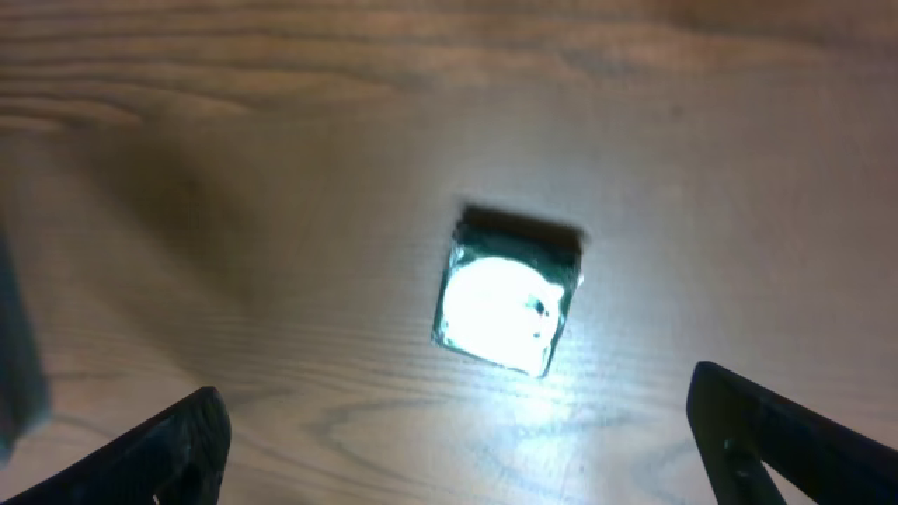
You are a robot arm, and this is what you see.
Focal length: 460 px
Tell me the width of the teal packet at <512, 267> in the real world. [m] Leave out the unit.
0.062
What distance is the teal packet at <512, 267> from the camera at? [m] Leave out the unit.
0.215
